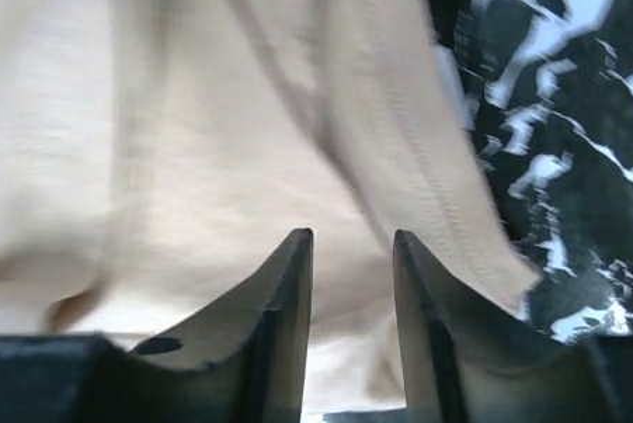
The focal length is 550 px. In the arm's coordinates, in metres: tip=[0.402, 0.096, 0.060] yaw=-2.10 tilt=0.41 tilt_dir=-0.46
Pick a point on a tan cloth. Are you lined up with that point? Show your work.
Tan cloth: at (170, 61)
Going straight down, the gripper lands at: (356, 171)
Offset right in the image ≈ -0.057 m
Offset up in the image ≈ 0.040 m
Image right, in the arm's axes = (cos(yaw), sin(yaw)) = (cos(-2.10), sin(-2.10)) = (-0.505, -0.863)
Image up, in the arm's axes = (-sin(yaw), cos(yaw)) = (0.863, -0.505)
Move = offset right * image right + offset up * image up = -0.057 * (-0.505, -0.863) + 0.040 * (0.863, -0.505) = (0.063, 0.029) m
Goal = tip + move = (0.402, 0.096) + (0.063, 0.029) = (0.465, 0.125) m
Length of the move = sqrt(0.063^2 + 0.029^2) = 0.069 m
Lined up (within 0.02 m)? 0.069 >= 0.02, so no
